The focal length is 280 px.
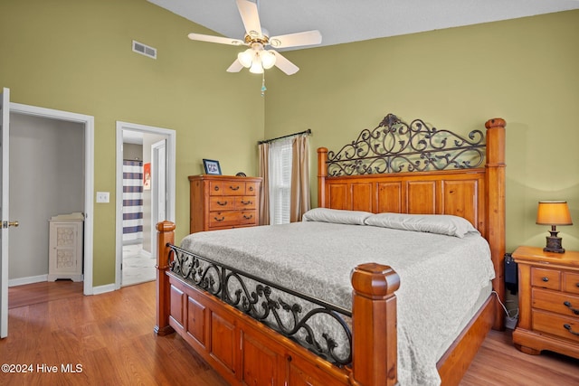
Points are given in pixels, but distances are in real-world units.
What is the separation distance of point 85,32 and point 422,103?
396 cm

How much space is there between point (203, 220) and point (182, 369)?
2187 mm

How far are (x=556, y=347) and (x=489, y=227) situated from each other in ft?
3.12

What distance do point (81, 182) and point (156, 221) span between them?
146 centimetres

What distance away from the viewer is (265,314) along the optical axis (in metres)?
1.44

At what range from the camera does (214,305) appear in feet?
5.84

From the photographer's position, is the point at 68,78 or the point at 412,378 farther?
the point at 68,78

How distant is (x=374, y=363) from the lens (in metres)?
0.92

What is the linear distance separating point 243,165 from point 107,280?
2.54m

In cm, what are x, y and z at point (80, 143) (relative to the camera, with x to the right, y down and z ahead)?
(-306, -73, 414)

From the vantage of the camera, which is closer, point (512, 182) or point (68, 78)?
point (512, 182)

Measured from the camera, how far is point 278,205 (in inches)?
188

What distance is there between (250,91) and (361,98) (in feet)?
6.93

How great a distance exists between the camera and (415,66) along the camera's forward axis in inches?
128

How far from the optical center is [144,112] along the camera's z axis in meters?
3.77

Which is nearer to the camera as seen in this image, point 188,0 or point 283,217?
point 188,0

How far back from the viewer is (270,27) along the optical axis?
3.85m

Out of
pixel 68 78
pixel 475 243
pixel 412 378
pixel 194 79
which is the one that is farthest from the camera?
pixel 194 79

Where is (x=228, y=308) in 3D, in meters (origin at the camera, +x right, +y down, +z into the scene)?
(-0.36, 0.68, 1.66)

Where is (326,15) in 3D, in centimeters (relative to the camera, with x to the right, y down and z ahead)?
(43, -208, 333)

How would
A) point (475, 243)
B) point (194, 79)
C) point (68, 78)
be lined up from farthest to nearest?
1. point (194, 79)
2. point (68, 78)
3. point (475, 243)

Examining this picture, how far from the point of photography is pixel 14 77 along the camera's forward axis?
287cm

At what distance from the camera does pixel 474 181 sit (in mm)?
2697
